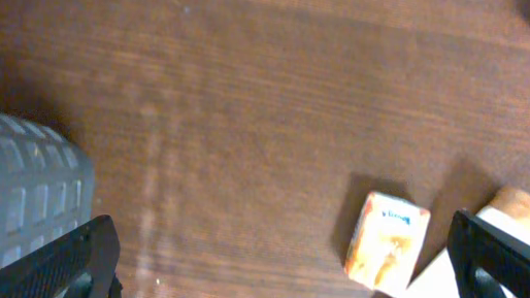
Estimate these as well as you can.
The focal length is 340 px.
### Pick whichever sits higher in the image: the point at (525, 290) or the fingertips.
The fingertips.

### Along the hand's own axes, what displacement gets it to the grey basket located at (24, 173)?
0.162 meters left / 0.052 meters down / 0.098 meters forward.

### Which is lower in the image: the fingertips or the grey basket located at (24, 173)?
The fingertips.

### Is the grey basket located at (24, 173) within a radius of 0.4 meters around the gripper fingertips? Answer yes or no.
Yes.

